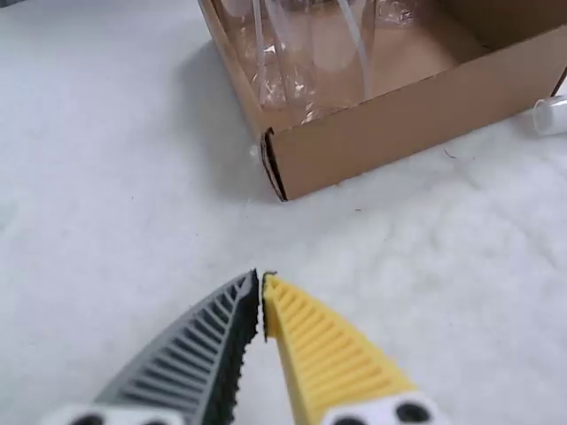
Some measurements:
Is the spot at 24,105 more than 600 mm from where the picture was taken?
nope

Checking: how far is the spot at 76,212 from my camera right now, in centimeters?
22.8 cm

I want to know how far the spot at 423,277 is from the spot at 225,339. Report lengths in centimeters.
10.9 cm

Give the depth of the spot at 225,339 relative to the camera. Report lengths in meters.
0.099 m

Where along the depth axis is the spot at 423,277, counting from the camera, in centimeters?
17.8 cm

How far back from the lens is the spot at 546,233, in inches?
7.1 in

